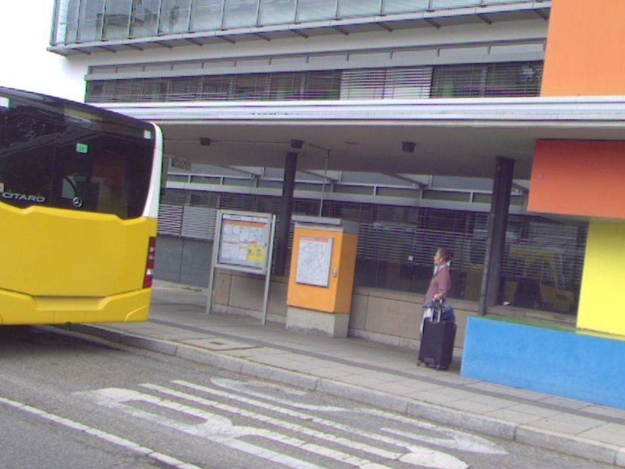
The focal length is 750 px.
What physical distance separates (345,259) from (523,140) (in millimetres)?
4088

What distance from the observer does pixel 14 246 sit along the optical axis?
9177 millimetres

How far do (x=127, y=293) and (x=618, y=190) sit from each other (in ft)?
21.4

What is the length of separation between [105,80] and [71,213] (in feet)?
55.9

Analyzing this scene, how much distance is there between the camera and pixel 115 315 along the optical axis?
10.2m

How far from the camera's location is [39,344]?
1064cm

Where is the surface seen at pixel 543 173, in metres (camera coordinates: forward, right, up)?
(9.84, 3.10, 0.80)

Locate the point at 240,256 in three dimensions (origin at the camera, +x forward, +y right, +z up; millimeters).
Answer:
(14662, -1344, -421)

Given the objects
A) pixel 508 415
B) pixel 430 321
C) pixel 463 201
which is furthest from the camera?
pixel 463 201

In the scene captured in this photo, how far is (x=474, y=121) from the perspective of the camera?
982 cm

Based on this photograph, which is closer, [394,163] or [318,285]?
[318,285]

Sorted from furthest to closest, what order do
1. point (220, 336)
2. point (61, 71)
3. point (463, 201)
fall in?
point (61, 71) > point (463, 201) > point (220, 336)

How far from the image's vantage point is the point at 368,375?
939 cm

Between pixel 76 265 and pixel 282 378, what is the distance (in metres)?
2.90

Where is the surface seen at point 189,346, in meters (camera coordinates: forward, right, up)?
(10.49, -1.65, -1.48)

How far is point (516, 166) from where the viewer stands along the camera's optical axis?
41.0ft

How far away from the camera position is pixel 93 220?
9849 mm

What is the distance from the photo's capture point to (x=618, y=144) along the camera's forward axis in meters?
9.21

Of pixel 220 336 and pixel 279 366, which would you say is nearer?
pixel 279 366

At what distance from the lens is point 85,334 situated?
11820mm

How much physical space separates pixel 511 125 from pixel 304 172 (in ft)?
30.2

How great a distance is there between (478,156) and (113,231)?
19.0 feet

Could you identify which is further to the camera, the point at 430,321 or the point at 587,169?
the point at 430,321
